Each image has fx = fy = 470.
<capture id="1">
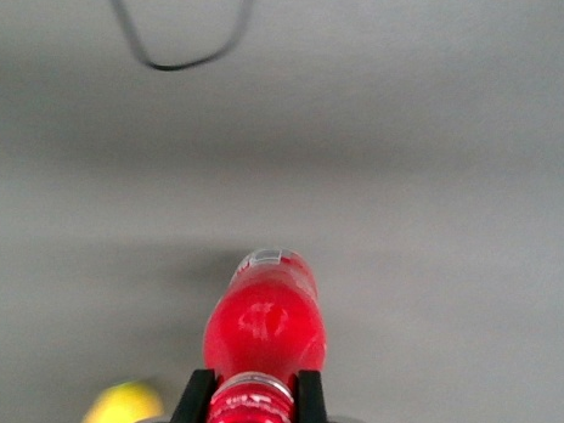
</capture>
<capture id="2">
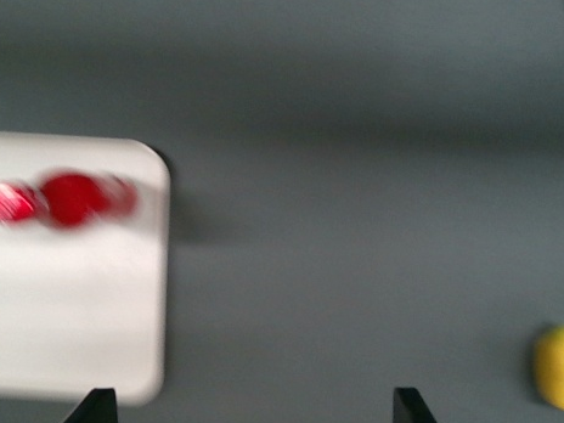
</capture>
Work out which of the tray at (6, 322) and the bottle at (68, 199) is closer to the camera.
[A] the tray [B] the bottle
B
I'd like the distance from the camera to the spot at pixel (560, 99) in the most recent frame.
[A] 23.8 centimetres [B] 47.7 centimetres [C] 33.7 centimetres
B
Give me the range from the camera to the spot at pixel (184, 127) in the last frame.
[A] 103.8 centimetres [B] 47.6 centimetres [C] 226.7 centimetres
B
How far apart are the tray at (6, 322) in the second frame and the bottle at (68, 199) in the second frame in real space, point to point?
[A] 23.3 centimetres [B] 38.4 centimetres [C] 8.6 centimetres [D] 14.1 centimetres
A
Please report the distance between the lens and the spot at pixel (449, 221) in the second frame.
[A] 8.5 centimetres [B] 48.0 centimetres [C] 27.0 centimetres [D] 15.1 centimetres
B
